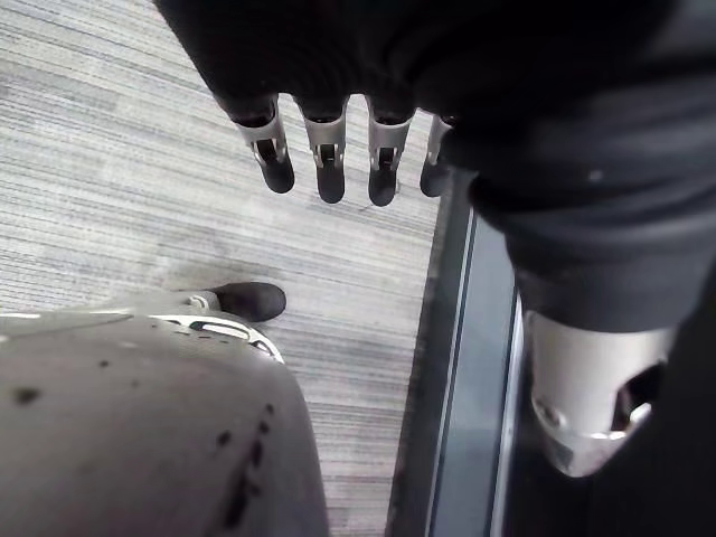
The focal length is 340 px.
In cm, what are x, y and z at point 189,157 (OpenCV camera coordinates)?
(-24.4, -16.8, 46.5)

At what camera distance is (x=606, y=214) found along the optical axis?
0.187 ft

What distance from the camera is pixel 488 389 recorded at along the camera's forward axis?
0.418 m

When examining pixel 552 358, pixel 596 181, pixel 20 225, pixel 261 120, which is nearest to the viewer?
pixel 596 181

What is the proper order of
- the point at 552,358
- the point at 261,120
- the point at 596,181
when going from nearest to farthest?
the point at 596,181 < the point at 552,358 < the point at 261,120

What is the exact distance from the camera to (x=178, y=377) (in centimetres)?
11.5

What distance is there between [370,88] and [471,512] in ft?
1.526

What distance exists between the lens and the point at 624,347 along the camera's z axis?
0.069 meters

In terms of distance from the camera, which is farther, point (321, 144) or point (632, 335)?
point (321, 144)

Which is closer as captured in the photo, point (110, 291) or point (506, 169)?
point (506, 169)

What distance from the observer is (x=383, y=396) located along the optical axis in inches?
19.76

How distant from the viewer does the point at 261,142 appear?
13.5 centimetres

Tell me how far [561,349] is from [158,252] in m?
0.499

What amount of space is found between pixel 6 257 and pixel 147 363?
470 mm

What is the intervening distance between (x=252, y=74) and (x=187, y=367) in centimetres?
10.1

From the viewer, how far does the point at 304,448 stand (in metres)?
0.123

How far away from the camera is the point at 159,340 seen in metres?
0.144

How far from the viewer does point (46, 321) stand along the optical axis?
0.473 ft

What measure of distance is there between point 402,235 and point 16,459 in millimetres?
496

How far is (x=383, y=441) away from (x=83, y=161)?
0.552m

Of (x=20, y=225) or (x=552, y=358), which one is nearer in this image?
(x=552, y=358)

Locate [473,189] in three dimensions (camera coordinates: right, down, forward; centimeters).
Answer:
(2.3, -2.0, 7.5)

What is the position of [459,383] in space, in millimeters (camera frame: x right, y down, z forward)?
(111, 125, 411)
